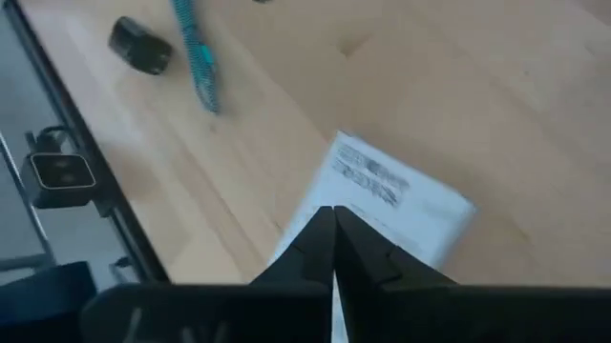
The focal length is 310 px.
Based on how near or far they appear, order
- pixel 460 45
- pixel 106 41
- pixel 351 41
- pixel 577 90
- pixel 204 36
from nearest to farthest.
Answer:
pixel 577 90, pixel 460 45, pixel 351 41, pixel 204 36, pixel 106 41

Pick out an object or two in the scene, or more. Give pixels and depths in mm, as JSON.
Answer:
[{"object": "white printed card", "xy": [401, 199], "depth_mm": 183}]

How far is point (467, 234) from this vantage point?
18.4 cm

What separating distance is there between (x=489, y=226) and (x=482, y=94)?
0.255 ft

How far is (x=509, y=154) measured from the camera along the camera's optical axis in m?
0.176

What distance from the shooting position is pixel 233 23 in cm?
25.9

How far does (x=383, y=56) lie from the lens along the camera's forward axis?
20.9 cm

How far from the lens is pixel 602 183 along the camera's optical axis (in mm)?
158

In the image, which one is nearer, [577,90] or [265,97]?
[577,90]

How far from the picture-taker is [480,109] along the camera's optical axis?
0.601ft

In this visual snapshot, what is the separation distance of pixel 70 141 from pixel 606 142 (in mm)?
429

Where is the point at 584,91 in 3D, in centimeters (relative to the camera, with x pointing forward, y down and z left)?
(16.2, -4.2, -14.8)

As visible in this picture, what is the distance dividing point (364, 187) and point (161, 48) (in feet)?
0.687

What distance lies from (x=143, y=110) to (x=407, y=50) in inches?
9.18

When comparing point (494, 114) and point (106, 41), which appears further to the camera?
point (106, 41)

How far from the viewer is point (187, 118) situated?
0.261 m

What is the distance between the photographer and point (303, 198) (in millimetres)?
217

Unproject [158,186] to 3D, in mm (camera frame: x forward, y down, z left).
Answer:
(274, 14, 129)
